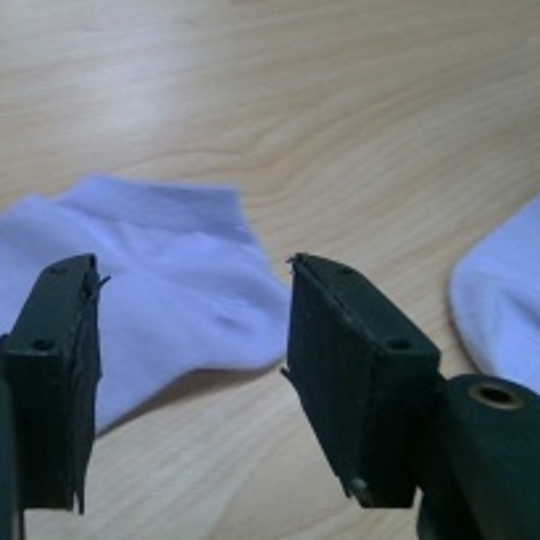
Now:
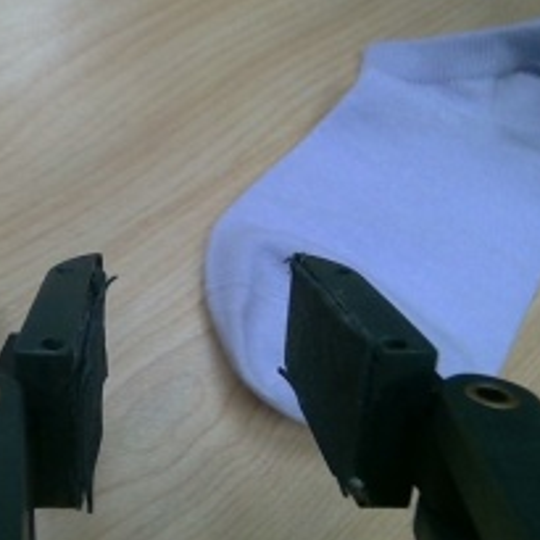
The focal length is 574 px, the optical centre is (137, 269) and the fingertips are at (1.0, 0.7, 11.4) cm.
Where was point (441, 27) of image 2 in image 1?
out of view
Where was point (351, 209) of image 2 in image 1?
out of view
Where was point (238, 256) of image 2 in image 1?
[483, 293]
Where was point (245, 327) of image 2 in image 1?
[495, 345]
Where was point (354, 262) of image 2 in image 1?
out of view
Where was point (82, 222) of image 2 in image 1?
[350, 253]
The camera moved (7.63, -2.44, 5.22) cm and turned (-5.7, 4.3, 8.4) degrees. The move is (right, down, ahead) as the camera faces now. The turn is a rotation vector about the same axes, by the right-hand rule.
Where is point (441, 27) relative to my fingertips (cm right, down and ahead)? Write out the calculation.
In image 1: out of view, so can't triangulate
Depth by eye ≈ 23.4 cm
Right of the camera ≈ 12.5 cm
Down from the camera ≈ -10.0 cm
From the fingertips = (right, down, depth) − fingertips = (12.5, -10.0, 23.4) − (1.0, 0.7, 11.4) = (11.5, -10.7, 12.0) cm
Would the fingertips close on that exact spot? no
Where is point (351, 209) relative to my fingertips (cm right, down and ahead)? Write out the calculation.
In image 1: out of view, so can't triangulate
Depth by eye ≈ 17.2 cm
Right of the camera = (x − centre x) × depth / focal length = (351 − 137) × 17.2 / 574 = 6.4 cm
Down from the camera = (y − centre y) × depth / focal length = (209 − 269) × 17.2 / 574 = -1.8 cm
From the fingertips = (right, down, depth) − fingertips = (6.4, -1.8, 17.2) − (1.0, 0.7, 11.4) = (5.4, -2.5, 5.8) cm
Would the fingertips close on that exact spot? no
